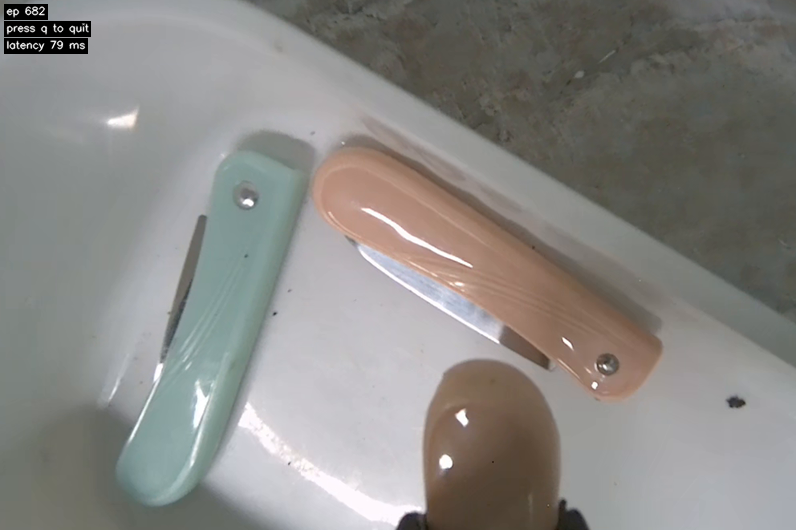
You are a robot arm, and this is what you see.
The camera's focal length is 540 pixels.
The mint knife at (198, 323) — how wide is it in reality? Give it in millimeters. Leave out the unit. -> 22
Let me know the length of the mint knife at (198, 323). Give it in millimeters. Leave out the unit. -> 95
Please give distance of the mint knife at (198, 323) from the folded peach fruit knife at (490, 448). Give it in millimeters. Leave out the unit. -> 95
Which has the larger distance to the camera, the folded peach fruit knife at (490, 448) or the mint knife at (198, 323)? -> mint knife
